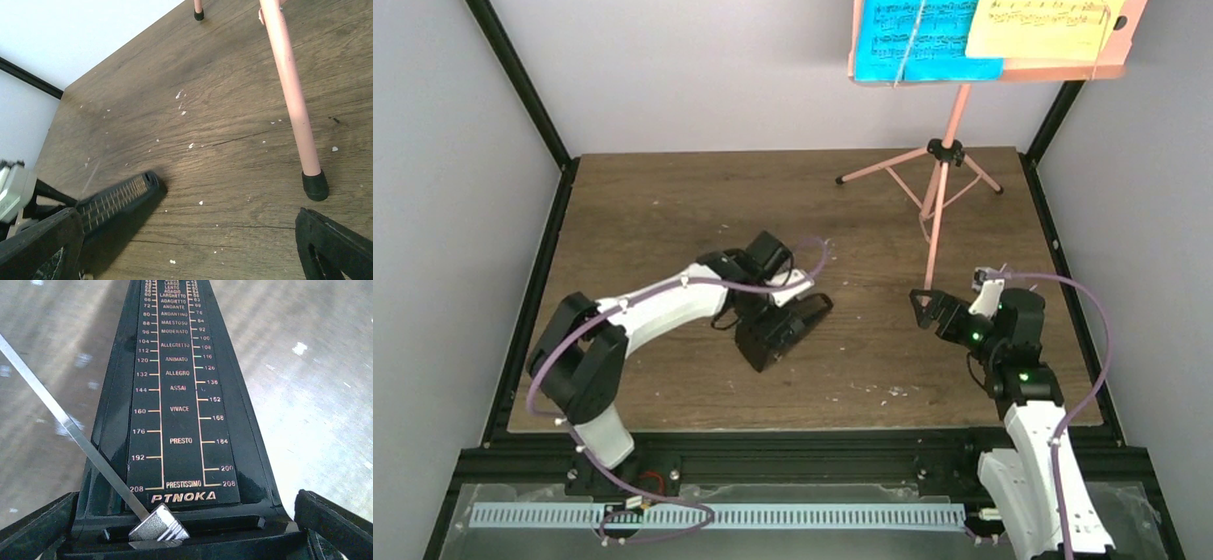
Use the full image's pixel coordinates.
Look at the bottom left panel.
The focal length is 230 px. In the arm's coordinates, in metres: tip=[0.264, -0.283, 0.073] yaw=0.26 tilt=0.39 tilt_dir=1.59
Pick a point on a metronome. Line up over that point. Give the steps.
Metronome: at (183, 397)
Going straight down, the gripper lands at: (190, 505)
Error right in the picture: about 0.000 m
Error up in the picture: about 0.046 m
Picture right, in the arm's axes = (cos(yaw), sin(yaw)) = (cos(0.26), sin(0.26)) = (0.966, 0.257)
Picture up, in the arm's axes = (-sin(yaw), cos(yaw)) = (-0.257, 0.966)
Move = error right * picture right + error up * picture up = 0.000 * (0.966, 0.257) + 0.046 * (-0.257, 0.966) = (-0.012, 0.044) m
New position = tip + move = (0.264, -0.283) + (-0.012, 0.044) = (0.252, -0.239) m
Length of the move = sqrt((-0.012)^2 + 0.044^2) = 0.046 m
Already lined up (within 0.02 m)? 0.046 >= 0.02, so no
